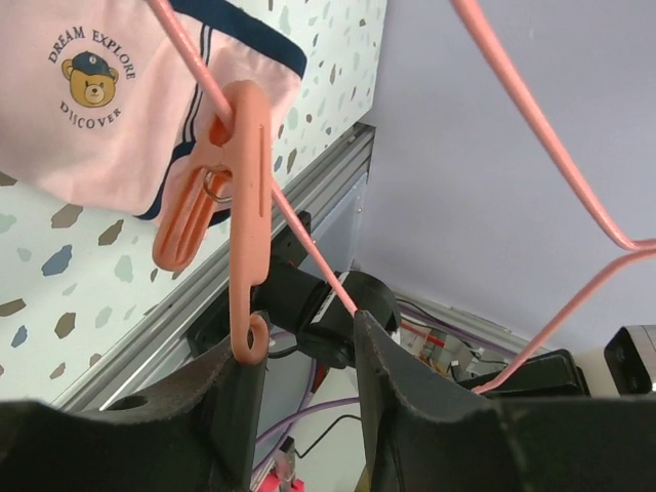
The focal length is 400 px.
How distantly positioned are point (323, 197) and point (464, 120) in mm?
212

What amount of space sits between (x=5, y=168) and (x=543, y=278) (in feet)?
2.11

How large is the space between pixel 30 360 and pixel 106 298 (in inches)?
1.95

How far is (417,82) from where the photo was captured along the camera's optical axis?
0.52 metres

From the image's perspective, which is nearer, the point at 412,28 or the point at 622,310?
the point at 412,28

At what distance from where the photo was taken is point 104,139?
7.98 inches

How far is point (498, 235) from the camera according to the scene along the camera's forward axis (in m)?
0.60

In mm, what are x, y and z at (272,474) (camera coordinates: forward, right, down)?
(802, -126, 455)

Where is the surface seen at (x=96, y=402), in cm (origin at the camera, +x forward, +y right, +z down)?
(27.7, -16.6, 10.7)

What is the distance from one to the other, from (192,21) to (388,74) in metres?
0.37

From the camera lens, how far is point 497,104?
1.615 ft

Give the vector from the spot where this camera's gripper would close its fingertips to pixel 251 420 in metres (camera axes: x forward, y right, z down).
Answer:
(-0.038, -0.015, 0.023)

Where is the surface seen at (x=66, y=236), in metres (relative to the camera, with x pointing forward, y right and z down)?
(0.206, -0.140, -0.007)

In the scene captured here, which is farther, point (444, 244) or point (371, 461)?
point (444, 244)

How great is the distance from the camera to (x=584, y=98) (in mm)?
446

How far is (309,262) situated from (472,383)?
300mm

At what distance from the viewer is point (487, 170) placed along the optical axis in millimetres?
551

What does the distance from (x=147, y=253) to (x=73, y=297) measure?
5.3 centimetres

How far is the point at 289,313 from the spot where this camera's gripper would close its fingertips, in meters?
0.24

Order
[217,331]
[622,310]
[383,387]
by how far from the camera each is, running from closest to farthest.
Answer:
[383,387] → [217,331] → [622,310]

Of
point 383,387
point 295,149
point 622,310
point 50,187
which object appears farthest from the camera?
point 622,310

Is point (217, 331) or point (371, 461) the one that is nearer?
point (371, 461)

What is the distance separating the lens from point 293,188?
44.2 cm

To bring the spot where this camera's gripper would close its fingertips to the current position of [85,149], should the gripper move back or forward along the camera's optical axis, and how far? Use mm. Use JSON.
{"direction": "forward", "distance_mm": 48}

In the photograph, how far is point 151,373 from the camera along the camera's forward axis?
319 millimetres

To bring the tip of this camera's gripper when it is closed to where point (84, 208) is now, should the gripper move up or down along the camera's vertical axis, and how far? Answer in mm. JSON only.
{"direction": "up", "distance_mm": 46}

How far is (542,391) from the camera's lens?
270 millimetres
